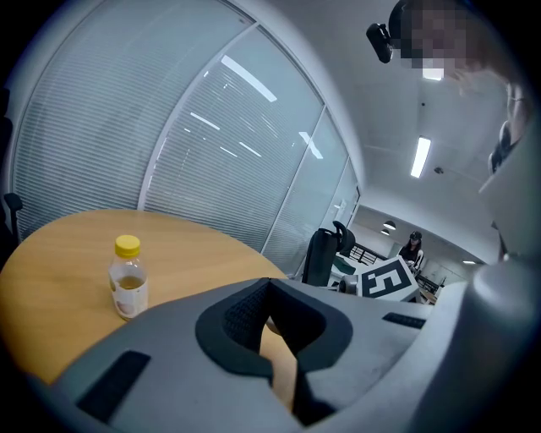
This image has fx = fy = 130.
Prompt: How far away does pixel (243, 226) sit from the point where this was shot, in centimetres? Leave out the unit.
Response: 108.6

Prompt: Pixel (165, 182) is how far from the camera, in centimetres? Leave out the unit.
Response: 60.4

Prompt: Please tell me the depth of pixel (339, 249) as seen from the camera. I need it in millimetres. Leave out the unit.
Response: 591

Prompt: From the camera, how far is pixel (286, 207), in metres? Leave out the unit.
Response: 1.341

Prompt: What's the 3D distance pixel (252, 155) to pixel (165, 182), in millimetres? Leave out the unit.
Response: 610

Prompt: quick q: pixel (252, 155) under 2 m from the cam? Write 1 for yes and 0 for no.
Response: 1

